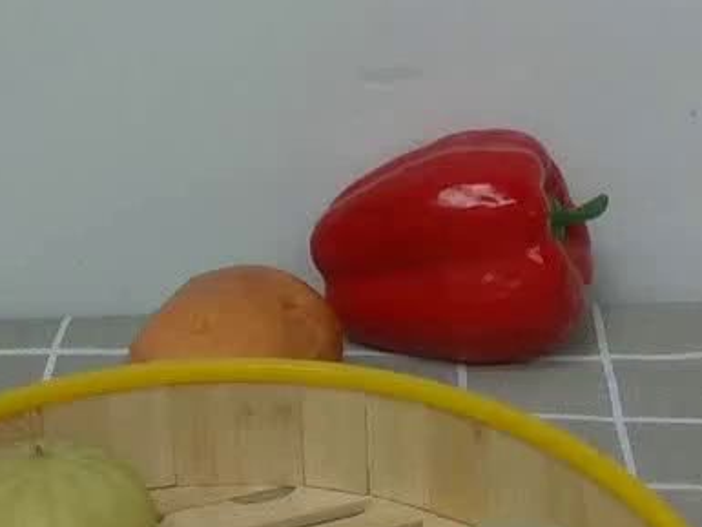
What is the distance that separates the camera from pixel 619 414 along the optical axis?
1.762 ft

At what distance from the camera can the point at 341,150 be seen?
0.583 meters

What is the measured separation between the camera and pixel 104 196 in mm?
589

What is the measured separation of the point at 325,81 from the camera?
22.47 inches

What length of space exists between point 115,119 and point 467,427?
0.197 metres

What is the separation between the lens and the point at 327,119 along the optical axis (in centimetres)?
57.8

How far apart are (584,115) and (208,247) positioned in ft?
0.456

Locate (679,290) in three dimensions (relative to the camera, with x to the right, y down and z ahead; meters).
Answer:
(0.116, 0.010, 0.610)

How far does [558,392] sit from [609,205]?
0.080 m

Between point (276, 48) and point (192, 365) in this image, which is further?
point (276, 48)

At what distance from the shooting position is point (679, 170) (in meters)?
0.589

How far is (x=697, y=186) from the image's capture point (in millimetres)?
592

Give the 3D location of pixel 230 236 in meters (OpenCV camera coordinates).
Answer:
(-0.044, -0.010, 0.597)

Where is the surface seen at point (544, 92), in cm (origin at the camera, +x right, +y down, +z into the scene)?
(6.5, -5.8, 57.5)

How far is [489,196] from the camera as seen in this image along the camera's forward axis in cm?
53.5

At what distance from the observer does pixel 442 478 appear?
0.455 meters

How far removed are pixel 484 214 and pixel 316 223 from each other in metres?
0.081

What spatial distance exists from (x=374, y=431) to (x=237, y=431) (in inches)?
1.53

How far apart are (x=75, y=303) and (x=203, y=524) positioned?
0.176 metres
